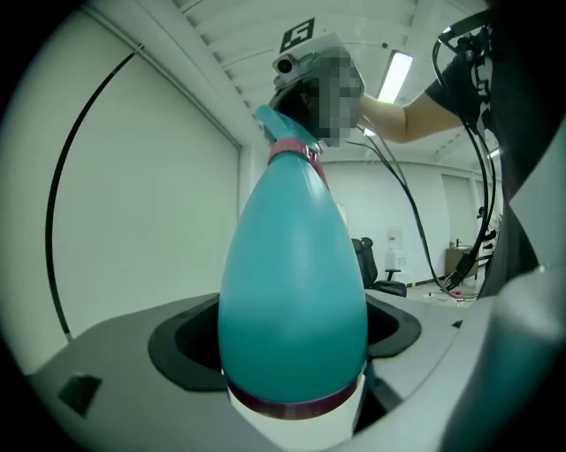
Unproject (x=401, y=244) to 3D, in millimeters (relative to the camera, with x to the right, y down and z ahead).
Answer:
(2243, 377, 2129)

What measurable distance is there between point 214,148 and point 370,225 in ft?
9.103

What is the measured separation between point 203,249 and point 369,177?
10.096 feet

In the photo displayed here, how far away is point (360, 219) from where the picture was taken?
2359 millimetres

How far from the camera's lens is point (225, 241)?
158.9 centimetres

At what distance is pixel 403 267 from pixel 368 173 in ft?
6.715

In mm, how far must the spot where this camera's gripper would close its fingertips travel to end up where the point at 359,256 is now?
1566

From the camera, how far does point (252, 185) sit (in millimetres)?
1943

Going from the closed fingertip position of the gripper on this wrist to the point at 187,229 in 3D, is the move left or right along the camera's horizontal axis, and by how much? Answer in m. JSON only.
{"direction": "left", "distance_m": 0.895}

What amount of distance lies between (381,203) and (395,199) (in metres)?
0.351

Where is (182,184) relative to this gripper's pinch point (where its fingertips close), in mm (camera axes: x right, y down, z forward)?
(-920, -420, 863)

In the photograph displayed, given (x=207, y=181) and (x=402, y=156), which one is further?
(x=402, y=156)

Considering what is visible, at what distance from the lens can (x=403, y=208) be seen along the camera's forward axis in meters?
2.204

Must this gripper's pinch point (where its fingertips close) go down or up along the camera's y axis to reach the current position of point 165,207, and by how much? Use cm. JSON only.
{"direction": "up", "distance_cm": 19.2}

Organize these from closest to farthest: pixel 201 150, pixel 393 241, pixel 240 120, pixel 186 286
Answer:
pixel 186 286 < pixel 201 150 < pixel 240 120 < pixel 393 241

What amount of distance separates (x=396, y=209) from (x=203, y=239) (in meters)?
3.230

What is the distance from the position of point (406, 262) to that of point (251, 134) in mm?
3594

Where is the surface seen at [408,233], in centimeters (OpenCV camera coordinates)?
(241.4, 15.5, 213.0)

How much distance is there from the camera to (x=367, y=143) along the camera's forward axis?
2.169 m

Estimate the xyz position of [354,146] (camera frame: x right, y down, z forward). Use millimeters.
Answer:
(1412, -1659, 2402)

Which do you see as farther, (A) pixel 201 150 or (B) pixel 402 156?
(B) pixel 402 156

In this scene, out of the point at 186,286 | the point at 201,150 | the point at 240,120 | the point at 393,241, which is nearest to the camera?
the point at 186,286

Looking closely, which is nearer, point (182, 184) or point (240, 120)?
point (182, 184)

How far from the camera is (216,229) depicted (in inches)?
56.01

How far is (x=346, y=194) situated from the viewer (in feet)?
8.155

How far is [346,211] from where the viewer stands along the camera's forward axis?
243.6 cm

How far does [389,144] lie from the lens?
206.1 centimetres
